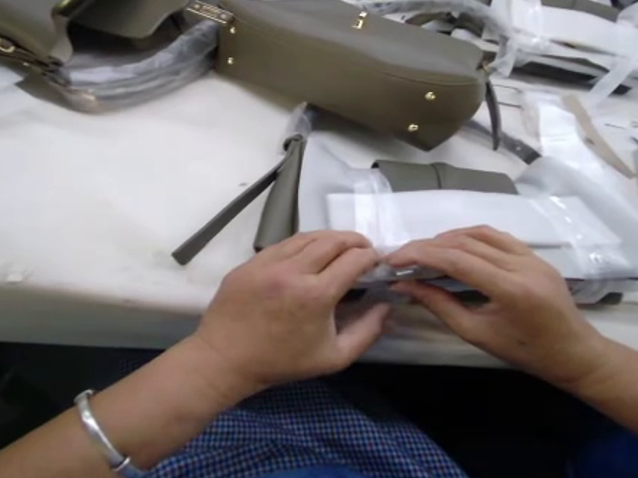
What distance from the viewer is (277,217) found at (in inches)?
14.03

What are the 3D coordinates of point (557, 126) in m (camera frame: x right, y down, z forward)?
(0.290, -0.182, 0.535)

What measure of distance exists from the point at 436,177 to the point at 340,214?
0.10 meters

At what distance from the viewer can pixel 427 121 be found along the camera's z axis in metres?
0.40

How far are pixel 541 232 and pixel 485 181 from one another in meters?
0.07

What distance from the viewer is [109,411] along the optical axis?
26.2 cm

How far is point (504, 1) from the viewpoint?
1.724 feet

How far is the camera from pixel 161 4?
38.8 cm

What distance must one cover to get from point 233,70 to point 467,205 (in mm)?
311

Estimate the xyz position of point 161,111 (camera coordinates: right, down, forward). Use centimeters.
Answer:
(-16.2, -17.1, 42.3)

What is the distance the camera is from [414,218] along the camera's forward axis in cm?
36.4

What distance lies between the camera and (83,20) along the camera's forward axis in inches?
15.47

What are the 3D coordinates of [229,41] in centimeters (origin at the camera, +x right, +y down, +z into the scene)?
(-9.5, -27.7, 42.5)

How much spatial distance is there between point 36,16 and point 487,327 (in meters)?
0.46

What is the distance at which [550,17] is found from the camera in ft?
1.81

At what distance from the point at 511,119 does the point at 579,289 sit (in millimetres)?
318

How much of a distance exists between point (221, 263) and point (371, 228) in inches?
4.85

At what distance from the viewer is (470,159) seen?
1.611 ft
